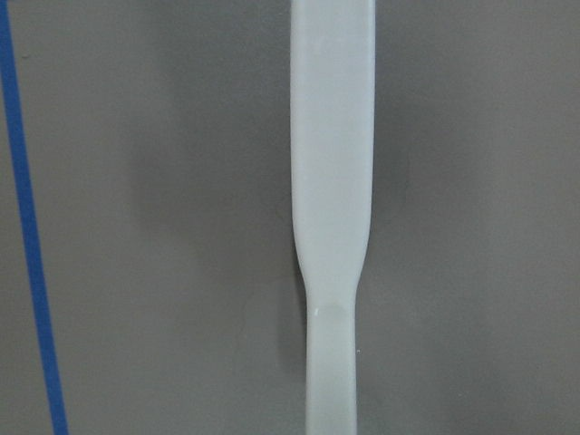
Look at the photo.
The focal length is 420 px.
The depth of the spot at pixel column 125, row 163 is 25.6 centimetres.
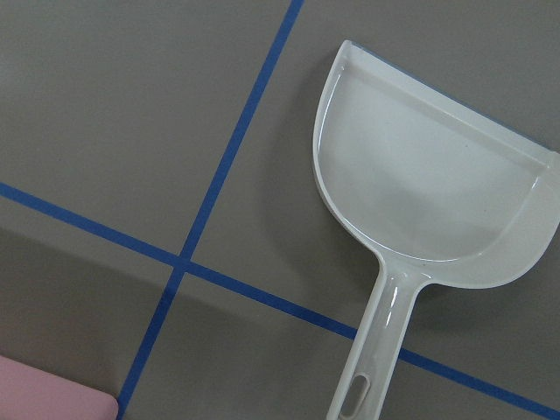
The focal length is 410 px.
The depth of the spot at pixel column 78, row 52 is 34.8 centimetres.
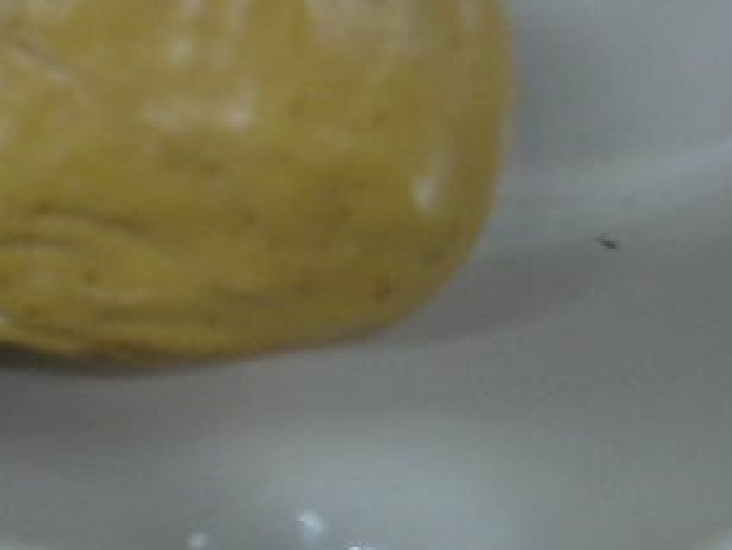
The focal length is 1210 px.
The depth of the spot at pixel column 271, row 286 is 10.9 centimetres.
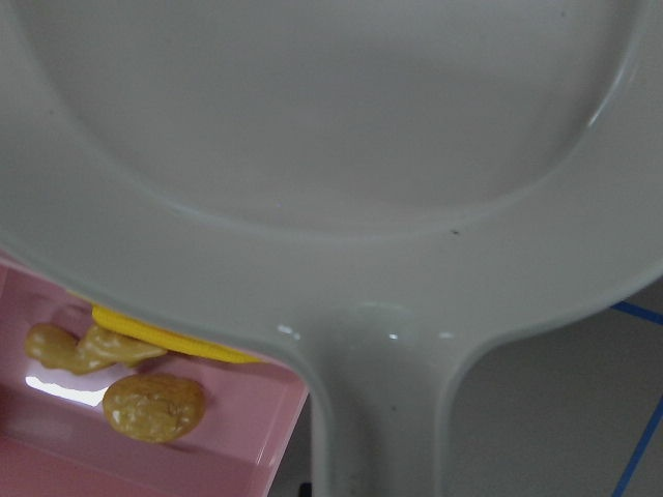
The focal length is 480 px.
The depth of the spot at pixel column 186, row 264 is 16.0 centimetres.
